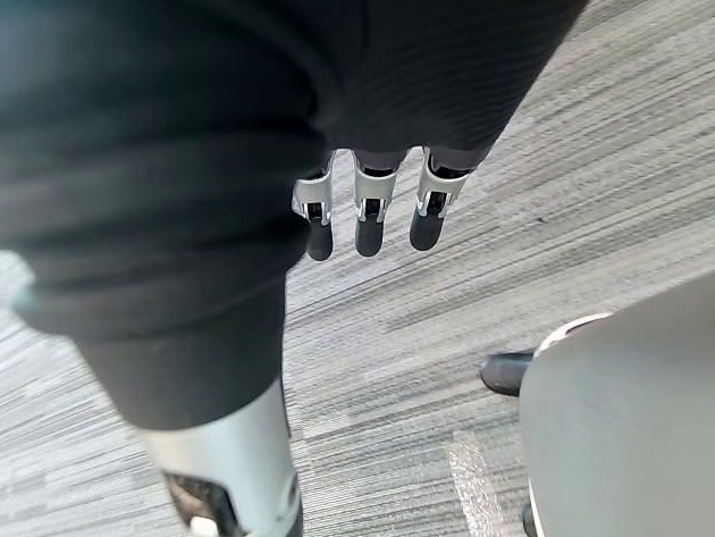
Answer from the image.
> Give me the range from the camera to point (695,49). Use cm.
55 centimeters
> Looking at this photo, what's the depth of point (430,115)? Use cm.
8 centimeters
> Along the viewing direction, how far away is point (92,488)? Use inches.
31 inches
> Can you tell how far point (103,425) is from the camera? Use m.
0.83 meters
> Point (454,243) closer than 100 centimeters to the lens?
yes
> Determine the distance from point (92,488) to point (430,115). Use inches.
45 inches
